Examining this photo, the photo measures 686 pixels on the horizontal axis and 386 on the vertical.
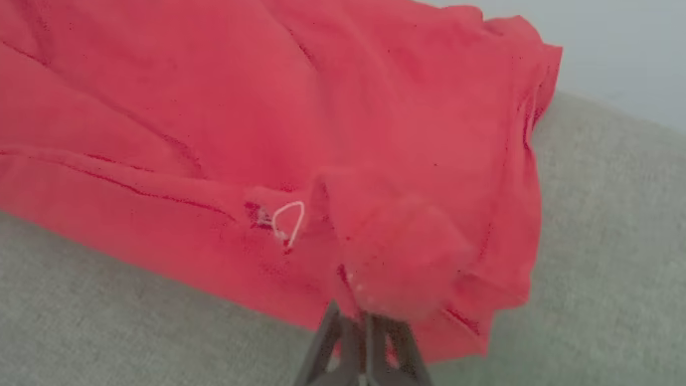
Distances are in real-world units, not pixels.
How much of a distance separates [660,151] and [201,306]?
0.713 ft

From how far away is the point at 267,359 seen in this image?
0.584 ft

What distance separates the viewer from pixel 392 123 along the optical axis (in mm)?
212

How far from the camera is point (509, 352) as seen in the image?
17.7 cm

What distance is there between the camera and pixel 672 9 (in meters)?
0.33

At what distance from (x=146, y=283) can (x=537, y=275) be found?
15.7cm

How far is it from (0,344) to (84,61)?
5.51 inches

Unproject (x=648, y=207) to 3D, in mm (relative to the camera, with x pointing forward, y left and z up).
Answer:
(210, -133, -6)

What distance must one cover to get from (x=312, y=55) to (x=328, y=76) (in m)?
0.01

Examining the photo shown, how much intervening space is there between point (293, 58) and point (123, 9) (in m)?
0.10

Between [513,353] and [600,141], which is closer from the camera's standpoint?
[513,353]

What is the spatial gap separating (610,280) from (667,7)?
0.780ft

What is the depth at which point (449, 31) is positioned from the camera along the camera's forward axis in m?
0.24

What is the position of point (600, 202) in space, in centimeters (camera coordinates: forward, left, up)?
(21.1, -11.3, -0.4)

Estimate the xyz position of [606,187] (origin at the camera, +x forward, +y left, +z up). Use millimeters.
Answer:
(216, -118, 2)

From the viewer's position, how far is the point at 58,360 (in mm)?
182

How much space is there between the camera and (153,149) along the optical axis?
214mm

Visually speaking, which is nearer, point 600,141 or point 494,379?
point 494,379

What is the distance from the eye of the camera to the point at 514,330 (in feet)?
0.59

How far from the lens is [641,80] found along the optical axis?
377mm
